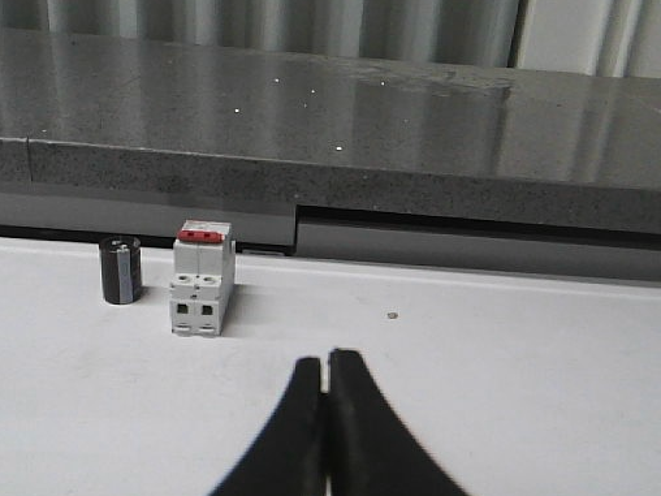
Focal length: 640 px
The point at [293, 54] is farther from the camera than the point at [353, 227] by 0.508 m.
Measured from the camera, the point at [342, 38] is 1.076 m away.
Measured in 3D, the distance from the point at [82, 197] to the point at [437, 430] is 0.369 m.
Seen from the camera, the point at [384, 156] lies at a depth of 0.576 m.
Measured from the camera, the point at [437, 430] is 0.396 m away.
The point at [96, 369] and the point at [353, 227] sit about 0.253 m from each other.
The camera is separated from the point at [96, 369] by 0.423 m.
